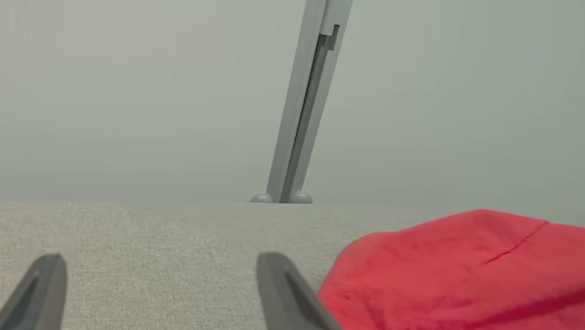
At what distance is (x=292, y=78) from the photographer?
2.479ft

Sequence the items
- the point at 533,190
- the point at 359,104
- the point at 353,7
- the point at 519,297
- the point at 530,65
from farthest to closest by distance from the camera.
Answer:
1. the point at 533,190
2. the point at 530,65
3. the point at 359,104
4. the point at 353,7
5. the point at 519,297

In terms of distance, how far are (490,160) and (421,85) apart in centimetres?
21.3

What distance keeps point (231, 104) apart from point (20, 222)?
1.383 ft

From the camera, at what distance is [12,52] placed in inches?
23.41

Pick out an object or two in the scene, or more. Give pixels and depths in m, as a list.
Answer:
- garment (545, 321): 0.277 m

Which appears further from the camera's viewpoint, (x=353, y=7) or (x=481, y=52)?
(x=481, y=52)

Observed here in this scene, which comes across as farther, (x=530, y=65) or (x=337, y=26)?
(x=530, y=65)

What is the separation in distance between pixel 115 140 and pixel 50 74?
5.05 inches

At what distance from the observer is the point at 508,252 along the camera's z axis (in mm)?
286

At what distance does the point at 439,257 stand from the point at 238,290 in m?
0.125

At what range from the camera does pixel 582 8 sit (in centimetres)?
87.8

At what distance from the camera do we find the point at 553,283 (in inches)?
10.61

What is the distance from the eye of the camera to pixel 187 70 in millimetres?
691

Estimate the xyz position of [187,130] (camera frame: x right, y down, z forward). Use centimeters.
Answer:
(-15.6, -5.2, 72.4)

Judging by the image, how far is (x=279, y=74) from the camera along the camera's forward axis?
745 mm

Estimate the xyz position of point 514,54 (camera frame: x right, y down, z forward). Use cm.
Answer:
(33.4, -16.5, 87.3)

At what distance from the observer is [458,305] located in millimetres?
263
